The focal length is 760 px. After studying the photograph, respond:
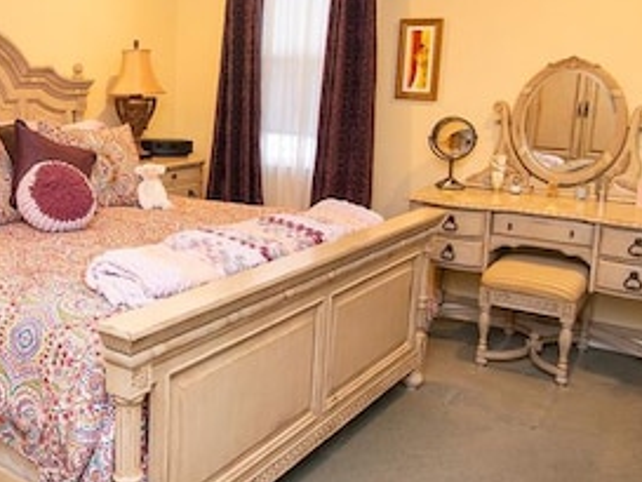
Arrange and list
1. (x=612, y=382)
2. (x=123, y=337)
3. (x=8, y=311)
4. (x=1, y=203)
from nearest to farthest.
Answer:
1. (x=123, y=337)
2. (x=8, y=311)
3. (x=1, y=203)
4. (x=612, y=382)

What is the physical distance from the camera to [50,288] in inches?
83.9

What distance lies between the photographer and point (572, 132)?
13.8ft

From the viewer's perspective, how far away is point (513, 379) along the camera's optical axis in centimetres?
383

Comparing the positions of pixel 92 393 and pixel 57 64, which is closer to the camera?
pixel 92 393

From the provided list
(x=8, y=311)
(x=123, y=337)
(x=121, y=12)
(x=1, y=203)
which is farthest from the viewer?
(x=121, y=12)

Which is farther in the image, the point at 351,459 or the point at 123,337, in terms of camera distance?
the point at 351,459

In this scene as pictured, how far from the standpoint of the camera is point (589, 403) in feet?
11.9

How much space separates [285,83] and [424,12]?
36.4 inches

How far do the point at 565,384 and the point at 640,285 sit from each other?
21.9 inches

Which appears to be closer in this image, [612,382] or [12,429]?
[12,429]

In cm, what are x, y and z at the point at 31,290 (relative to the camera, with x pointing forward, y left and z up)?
(210, 84, -15)

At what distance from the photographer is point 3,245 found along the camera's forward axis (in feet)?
8.49

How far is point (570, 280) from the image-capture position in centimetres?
380

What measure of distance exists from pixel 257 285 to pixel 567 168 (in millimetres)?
2598

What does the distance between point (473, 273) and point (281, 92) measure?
1580 mm

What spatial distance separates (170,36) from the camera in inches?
202

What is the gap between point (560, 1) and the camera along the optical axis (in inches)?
163

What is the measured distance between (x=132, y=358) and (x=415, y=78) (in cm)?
318

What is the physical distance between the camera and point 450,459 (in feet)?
9.81

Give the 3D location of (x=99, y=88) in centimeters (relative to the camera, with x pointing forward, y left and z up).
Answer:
(459, 139, 96)

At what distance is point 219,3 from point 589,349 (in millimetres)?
3014

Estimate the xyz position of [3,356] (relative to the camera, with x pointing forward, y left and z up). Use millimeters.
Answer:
(1945, 855, -315)
